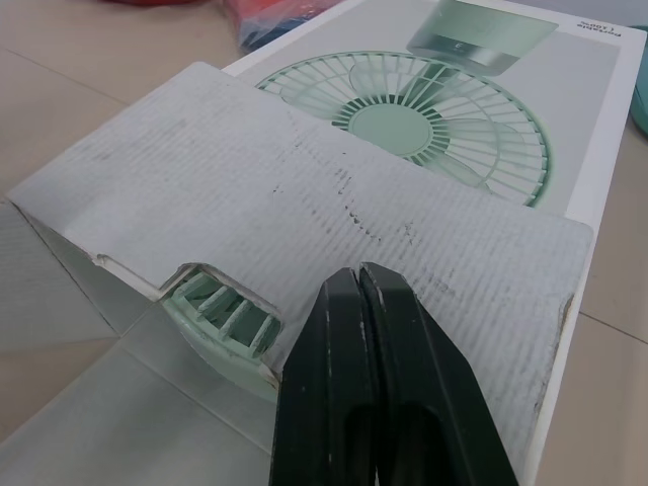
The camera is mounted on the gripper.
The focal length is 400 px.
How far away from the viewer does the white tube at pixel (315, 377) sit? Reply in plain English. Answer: I can't spot any white tube.
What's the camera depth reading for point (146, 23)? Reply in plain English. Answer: Maybe 40.8cm.
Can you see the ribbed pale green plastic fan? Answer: Yes.
